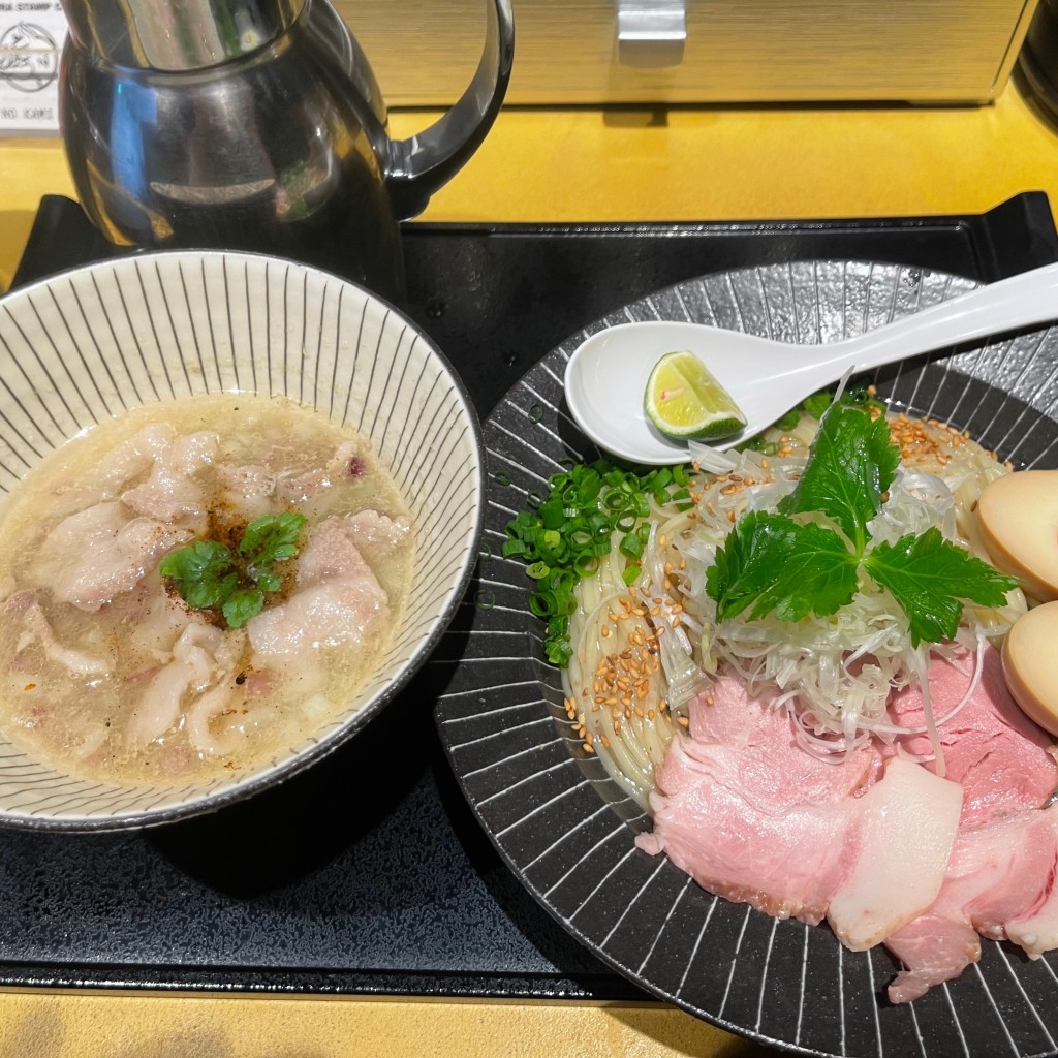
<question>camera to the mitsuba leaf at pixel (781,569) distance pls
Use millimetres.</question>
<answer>~439 mm.</answer>
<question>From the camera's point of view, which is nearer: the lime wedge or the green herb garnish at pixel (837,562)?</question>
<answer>The green herb garnish.</answer>
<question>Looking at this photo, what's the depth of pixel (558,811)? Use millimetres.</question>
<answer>~440 mm.</answer>
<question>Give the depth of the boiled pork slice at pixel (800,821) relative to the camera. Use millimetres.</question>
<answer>~437 mm.</answer>
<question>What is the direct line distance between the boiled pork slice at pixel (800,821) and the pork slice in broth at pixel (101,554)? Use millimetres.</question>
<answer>~236 mm.</answer>
